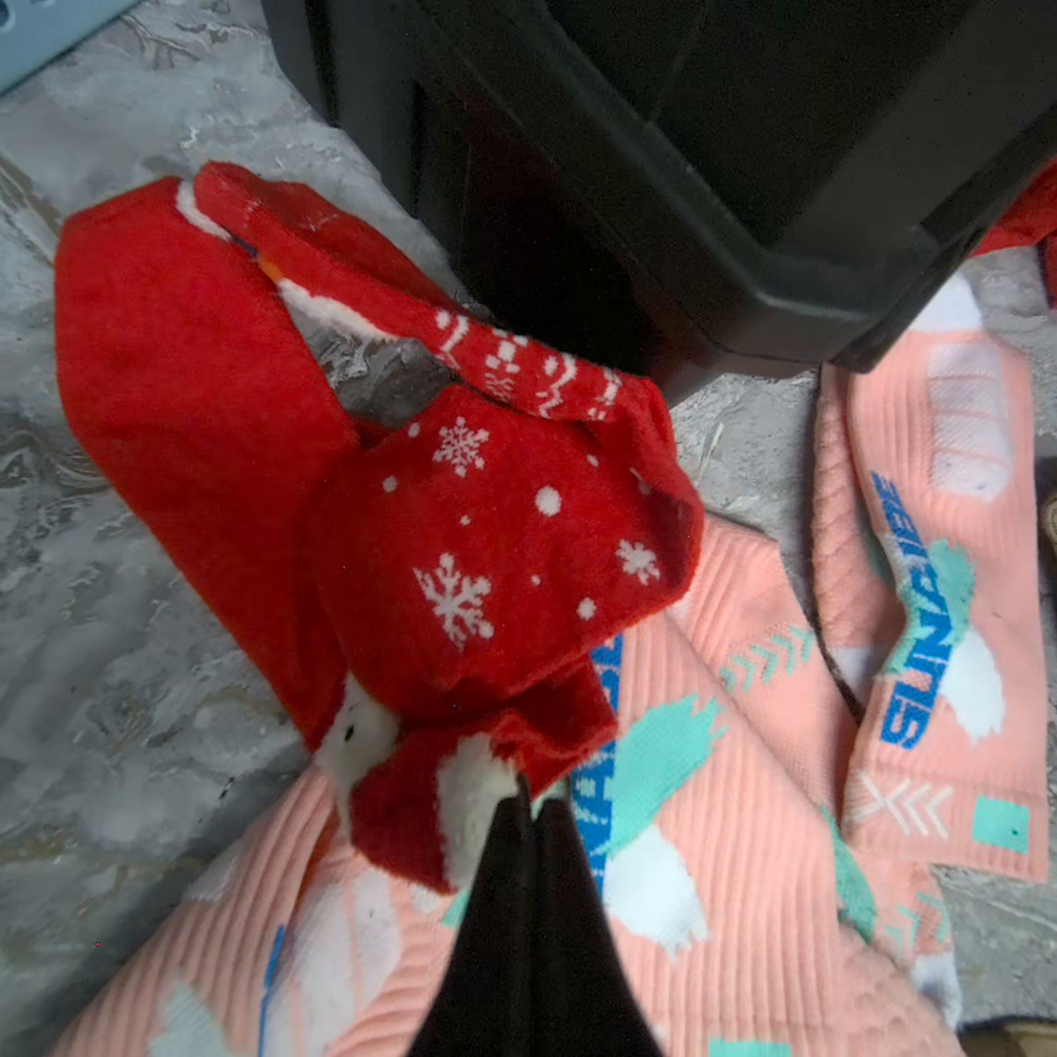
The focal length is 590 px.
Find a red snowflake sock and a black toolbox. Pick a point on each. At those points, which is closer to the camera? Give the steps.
Red snowflake sock: pixel (431, 563), depth ~ 14.8 cm
Black toolbox: pixel (706, 185), depth ~ 10.4 cm
Comparison: 10.4 < 14.8
Closer: black toolbox
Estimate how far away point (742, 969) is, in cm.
16.1
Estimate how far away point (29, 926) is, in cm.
14.9
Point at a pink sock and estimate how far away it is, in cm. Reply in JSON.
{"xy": [948, 765], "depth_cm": 19.6}
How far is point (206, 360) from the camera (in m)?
0.160
